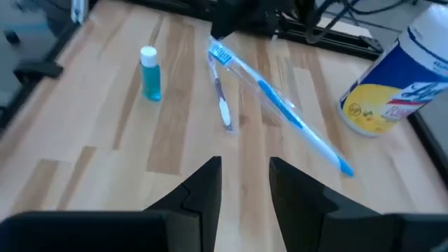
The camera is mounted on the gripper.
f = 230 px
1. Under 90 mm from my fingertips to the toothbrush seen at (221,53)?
No
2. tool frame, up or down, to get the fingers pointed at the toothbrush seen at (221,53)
Shift up.
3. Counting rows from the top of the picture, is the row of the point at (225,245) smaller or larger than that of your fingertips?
The row number is larger for the point at (225,245).
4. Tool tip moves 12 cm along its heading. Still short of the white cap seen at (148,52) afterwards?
Yes
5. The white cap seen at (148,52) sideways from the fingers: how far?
Maybe 11.6 cm left.
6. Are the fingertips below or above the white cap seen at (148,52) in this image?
The fingertips appear below the white cap seen at (148,52) in the image.
